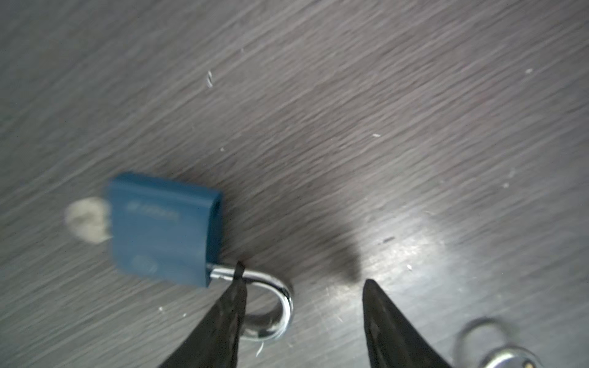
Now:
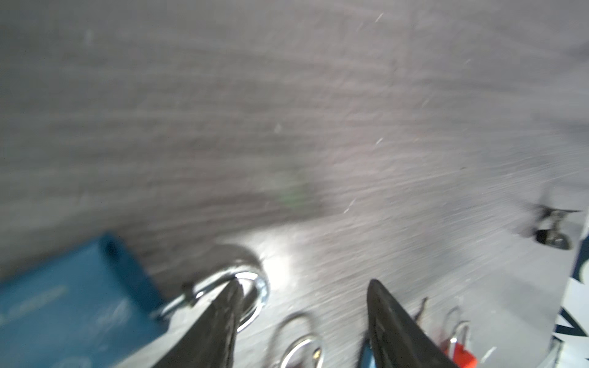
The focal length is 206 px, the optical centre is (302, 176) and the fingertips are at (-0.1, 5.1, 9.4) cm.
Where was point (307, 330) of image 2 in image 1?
[501, 339]
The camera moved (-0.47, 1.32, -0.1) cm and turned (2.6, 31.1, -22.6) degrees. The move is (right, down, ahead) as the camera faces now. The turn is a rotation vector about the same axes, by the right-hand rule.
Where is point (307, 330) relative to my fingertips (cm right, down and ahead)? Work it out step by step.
Match in image 1: (501, 339)
Lens distortion: small
Corrected for the turn = (501, 339) rotated by (-2.6, -31.1, 22.6) degrees = (296, 351)
Parallax in y = 351 - 330 = 21 px
Pixels from centre = 351 - 176 = 175 px
Depth = (focal length * move down - pixels from centre * move ahead) / parallax = (206 * 1.32 - 175 * (-0.1)) / 21 = (271.92 - (-17.5)) / 21 = 289.42 / 21 = 13.8 cm
Right of the camera ≈ 0.4 cm
Down from the camera ≈ 9.7 cm
From the fingertips = (right, down, depth) - fingertips = (0.4, 9.7, 13.8) - (-0.1, 5.1, 9.4) = (0.5, 4.6, 4.4) cm
Would closing now pinch that exact spot? no
